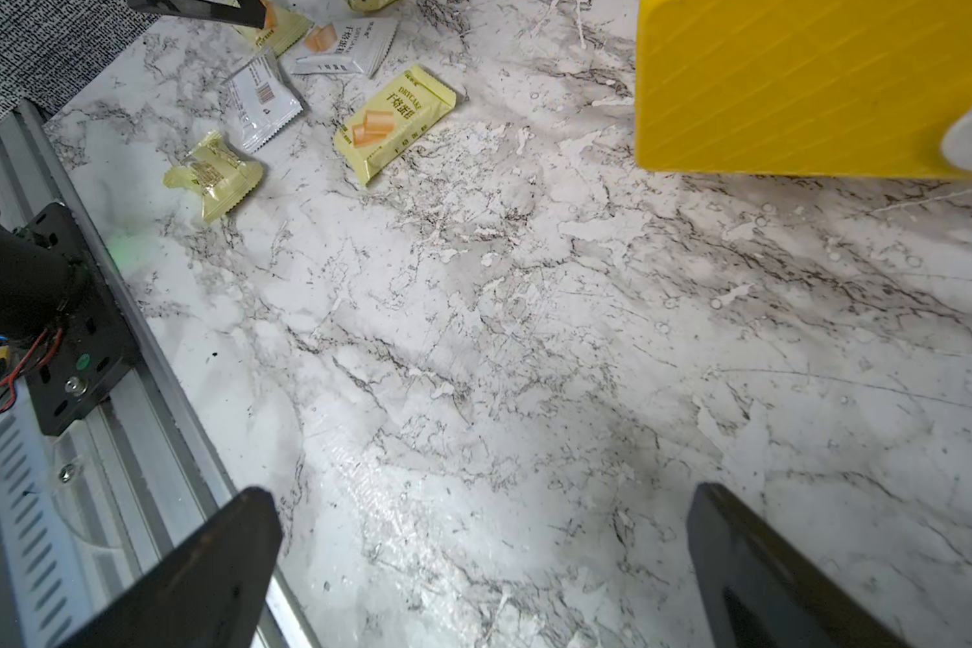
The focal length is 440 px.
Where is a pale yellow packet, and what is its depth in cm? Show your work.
Location: (404, 109)
Endpoints: (347, 160), (437, 80)
Size in the image = sqrt((437 - 347)**2 + (160 - 80)**2) = 120 px
Actual size ~ 8.2 cm
Distance from the camera = focal length * actual size / size in the image = 440 * 8.2 / 120 = 30.1 cm
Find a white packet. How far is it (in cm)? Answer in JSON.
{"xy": [348, 47], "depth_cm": 37.7}
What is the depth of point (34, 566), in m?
0.254
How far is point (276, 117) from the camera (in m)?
0.356
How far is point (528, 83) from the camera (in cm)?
30.5
